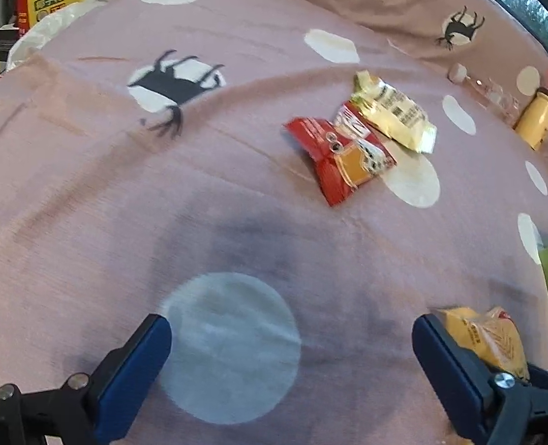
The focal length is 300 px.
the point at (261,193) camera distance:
17cm.
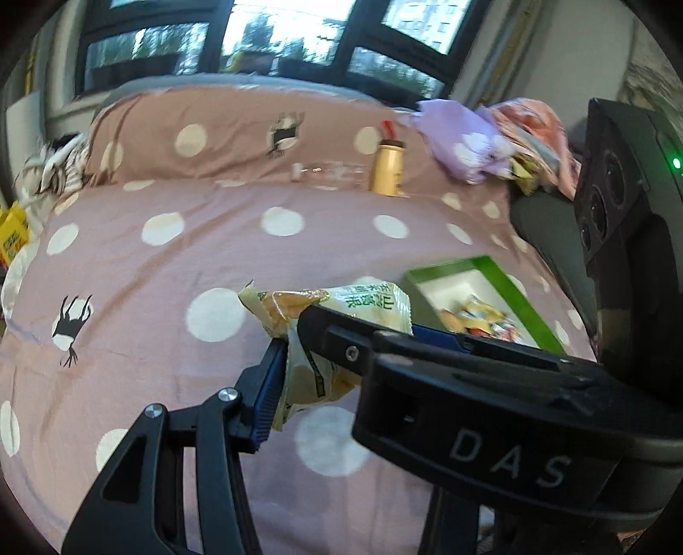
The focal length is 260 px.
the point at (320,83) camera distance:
98cm.
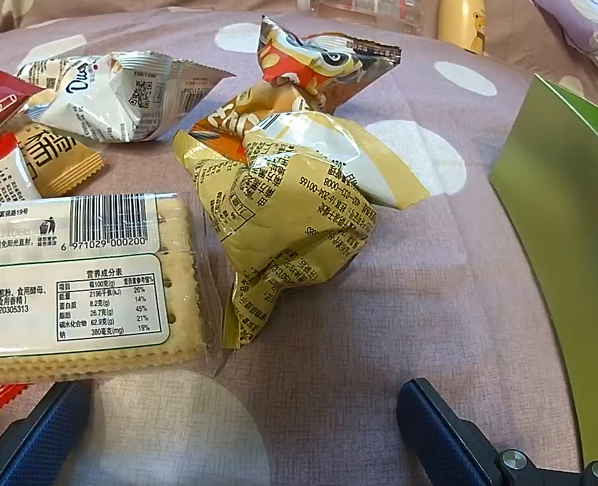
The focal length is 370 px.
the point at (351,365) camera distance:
11cm.
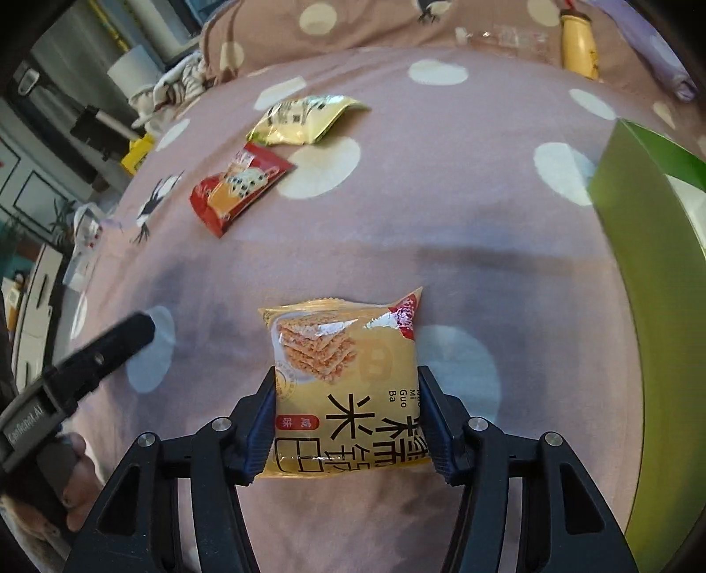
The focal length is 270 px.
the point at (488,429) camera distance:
7cm.
